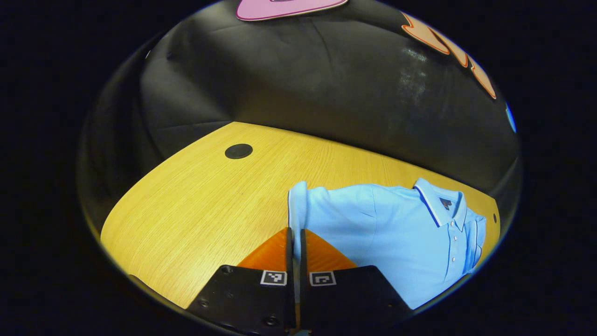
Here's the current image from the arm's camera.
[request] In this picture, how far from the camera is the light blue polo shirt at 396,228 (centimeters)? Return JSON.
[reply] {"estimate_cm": 15.1}
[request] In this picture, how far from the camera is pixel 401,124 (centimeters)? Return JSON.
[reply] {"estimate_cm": 22.1}
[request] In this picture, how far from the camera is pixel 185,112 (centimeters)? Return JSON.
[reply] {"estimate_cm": 30.7}
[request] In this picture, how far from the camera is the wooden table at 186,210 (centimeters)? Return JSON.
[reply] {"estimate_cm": 14.3}
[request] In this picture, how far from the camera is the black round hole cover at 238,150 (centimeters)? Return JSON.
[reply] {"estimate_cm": 24.7}
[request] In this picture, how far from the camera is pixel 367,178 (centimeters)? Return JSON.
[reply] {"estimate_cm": 22.4}
